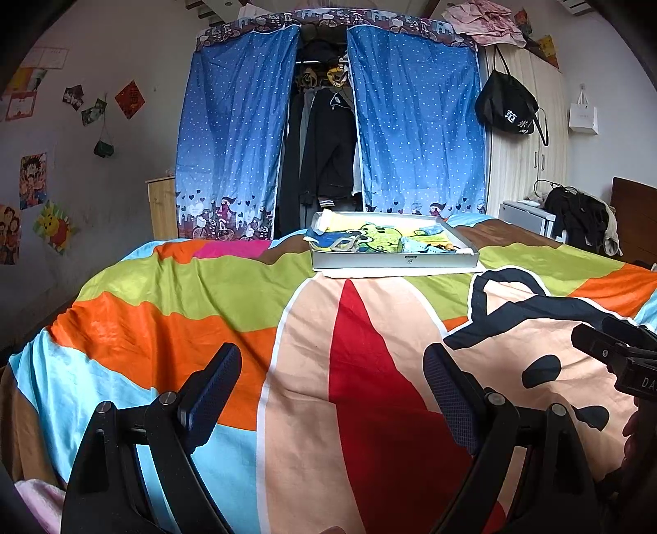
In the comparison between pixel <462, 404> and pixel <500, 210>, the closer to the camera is pixel <462, 404>.
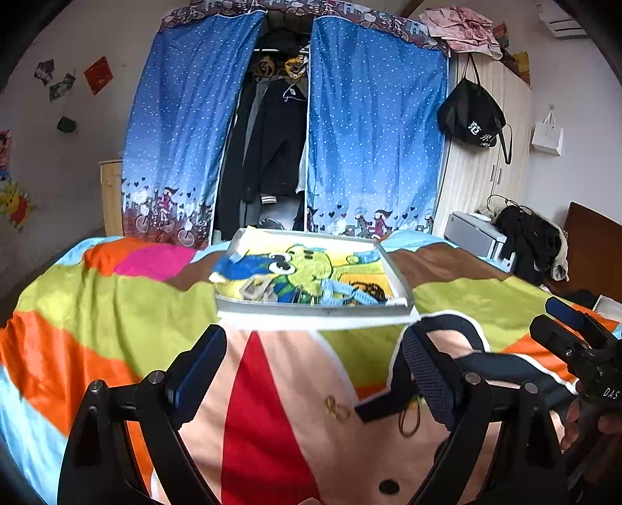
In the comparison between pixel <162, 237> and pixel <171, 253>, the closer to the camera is pixel <171, 253>.
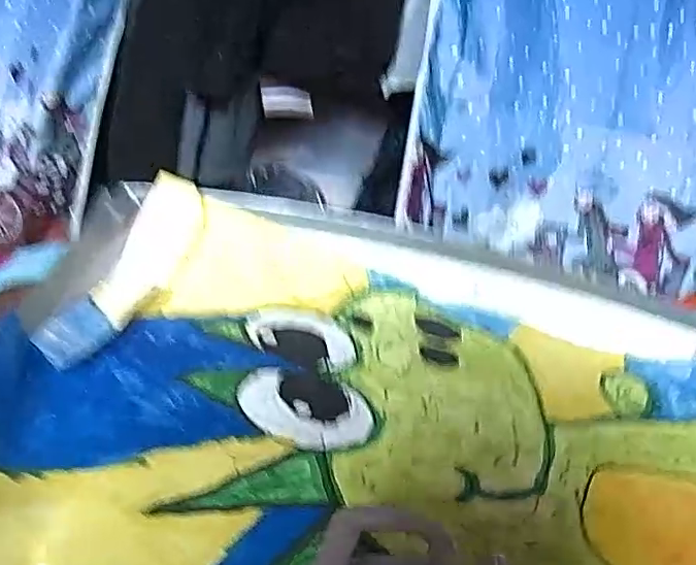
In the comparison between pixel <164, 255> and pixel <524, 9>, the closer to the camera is pixel <164, 255>.
